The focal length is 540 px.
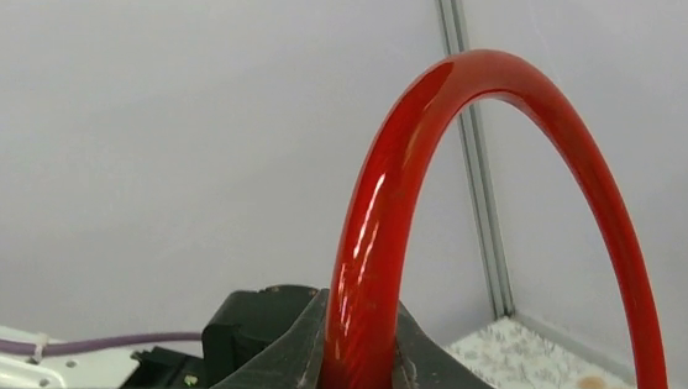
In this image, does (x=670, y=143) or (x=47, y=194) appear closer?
(x=670, y=143)

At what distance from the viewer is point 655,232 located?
0.646 m

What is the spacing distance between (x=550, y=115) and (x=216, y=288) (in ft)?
2.330

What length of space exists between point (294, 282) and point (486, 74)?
0.741 metres

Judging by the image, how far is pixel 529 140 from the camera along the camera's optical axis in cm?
80.6

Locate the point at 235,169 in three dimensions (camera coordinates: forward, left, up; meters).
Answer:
(0.783, 0.156, 0.034)

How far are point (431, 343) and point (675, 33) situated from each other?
0.593m

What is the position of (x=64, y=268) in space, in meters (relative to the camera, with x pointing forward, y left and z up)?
(0.715, 0.372, -0.100)

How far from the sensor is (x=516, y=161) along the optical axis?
84.9 centimetres

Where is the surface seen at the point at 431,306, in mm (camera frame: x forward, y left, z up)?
(952, -159, -204)

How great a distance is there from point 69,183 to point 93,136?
0.068 m

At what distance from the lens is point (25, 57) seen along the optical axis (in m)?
0.670

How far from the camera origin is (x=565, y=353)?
2.660ft

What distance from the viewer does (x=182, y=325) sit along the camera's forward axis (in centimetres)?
78.5

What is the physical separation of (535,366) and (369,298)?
2.628 ft

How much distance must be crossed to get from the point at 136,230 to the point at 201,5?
31.6 centimetres

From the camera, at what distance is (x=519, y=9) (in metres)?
0.744

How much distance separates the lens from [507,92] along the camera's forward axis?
0.139 metres

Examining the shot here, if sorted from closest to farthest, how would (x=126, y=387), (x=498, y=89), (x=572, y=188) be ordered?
(x=498, y=89)
(x=126, y=387)
(x=572, y=188)

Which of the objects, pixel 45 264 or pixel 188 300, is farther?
pixel 188 300

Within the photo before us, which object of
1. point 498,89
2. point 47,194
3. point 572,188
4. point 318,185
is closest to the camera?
point 498,89

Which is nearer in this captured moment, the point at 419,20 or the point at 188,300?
the point at 188,300

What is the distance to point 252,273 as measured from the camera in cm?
81.5
